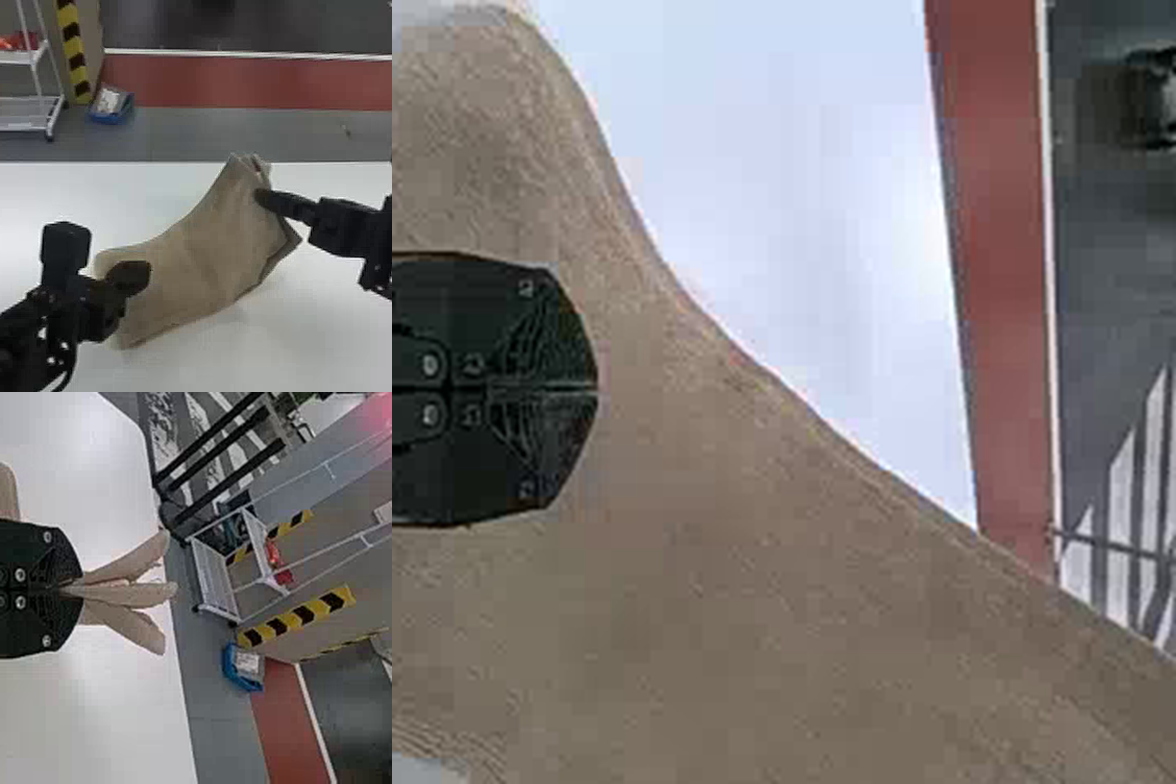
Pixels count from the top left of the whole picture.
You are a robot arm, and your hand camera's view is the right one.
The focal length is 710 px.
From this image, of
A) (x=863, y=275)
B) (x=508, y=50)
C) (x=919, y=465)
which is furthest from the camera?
(x=919, y=465)

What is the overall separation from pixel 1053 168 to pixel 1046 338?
73.3 cm

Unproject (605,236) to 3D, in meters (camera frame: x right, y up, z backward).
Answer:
(-0.068, 0.060, -0.278)

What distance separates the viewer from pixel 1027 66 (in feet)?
8.645

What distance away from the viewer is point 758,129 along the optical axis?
1.085ft

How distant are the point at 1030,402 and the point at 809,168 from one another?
2.945m

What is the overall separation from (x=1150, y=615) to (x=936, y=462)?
21.167 feet

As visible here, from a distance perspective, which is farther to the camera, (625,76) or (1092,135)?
(1092,135)

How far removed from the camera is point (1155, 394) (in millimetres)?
4988

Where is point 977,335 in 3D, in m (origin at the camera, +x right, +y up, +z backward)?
(0.735, 0.216, -2.619)

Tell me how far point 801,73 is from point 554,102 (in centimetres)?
14.0

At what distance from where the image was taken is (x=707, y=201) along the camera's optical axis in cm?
31.3

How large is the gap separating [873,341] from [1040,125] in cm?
275.5

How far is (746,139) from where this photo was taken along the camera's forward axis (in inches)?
12.83

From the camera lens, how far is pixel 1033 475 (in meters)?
3.235

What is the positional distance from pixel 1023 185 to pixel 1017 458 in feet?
3.832

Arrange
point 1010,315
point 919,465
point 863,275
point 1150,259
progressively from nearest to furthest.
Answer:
point 863,275 < point 919,465 < point 1010,315 < point 1150,259

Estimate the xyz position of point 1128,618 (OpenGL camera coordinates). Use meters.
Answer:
(2.618, -1.724, -5.176)

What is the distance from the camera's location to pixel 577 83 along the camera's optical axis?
259 millimetres

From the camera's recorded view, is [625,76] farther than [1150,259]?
No

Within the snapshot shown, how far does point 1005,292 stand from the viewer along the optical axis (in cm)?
273.3

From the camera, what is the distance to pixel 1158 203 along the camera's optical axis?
4.467m

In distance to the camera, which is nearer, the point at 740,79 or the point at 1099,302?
the point at 740,79
